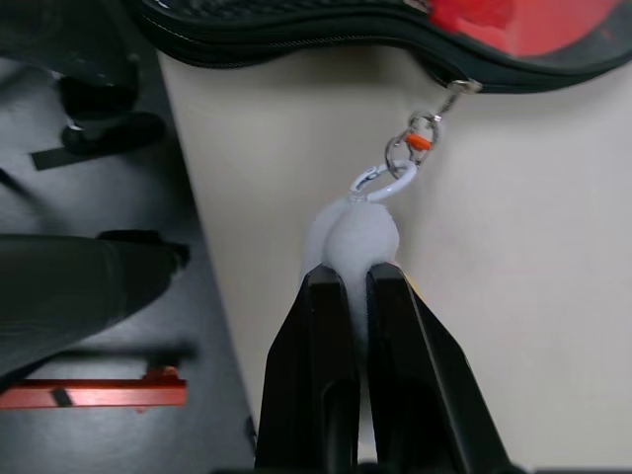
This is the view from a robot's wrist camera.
Prompt: Please tell me the depth of pixel [195, 69] as seen from the camera. A rough figure will do.
Response: Approx. 15 cm

Prompt: I'd like the distance from the camera to pixel [359, 245]. A rough figure will do.
Response: Approx. 9 cm

Prompt: Is pixel [177, 322] or is pixel [277, 389] the farther one from the camera?
Response: Pixel [177, 322]

Prompt: What distance separates pixel [136, 17] from the camera? A rough figure will do.
Response: Approx. 14 cm

Prompt: 140 cm — is pixel [116, 454] closer than that to the camera?
Response: Yes

Prompt: How far from pixel [359, 245] is pixel [116, 454]? A rough figure will do.
Response: Approx. 95 cm

Prompt: Quick sanity check: pixel [164, 430] more than 50 cm out from the camera?
Response: Yes

Prompt: Estimate the real-world distance between pixel [195, 69] and pixel [177, 322]. A rough figure will do.
Response: Approx. 74 cm

